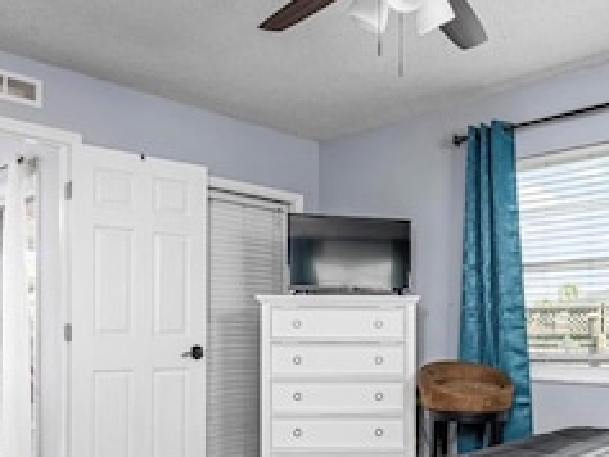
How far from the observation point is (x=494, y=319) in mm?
3678

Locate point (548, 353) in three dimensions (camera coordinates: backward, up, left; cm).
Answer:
(-354, -72, -141)

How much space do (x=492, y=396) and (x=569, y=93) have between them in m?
1.75

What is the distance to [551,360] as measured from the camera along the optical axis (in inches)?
138

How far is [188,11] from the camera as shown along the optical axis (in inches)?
130

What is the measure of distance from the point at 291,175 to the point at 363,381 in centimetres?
189

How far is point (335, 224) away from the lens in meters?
4.29

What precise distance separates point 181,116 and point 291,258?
1143mm

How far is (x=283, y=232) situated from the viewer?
507 cm

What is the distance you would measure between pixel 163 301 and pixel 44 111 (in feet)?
3.94

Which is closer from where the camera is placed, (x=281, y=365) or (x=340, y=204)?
(x=281, y=365)

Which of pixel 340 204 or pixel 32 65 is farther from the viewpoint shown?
pixel 340 204

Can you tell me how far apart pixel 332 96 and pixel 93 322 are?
1945 mm

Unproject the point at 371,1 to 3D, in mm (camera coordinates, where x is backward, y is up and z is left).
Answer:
(-2150, 677, -228)

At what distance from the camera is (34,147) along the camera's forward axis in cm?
475

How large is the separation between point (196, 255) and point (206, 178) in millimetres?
528

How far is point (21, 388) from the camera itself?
15.3 feet

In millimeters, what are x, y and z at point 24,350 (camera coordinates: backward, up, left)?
(-4737, -878, 1867)

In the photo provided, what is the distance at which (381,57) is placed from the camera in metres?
3.65

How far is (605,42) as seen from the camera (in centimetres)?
330
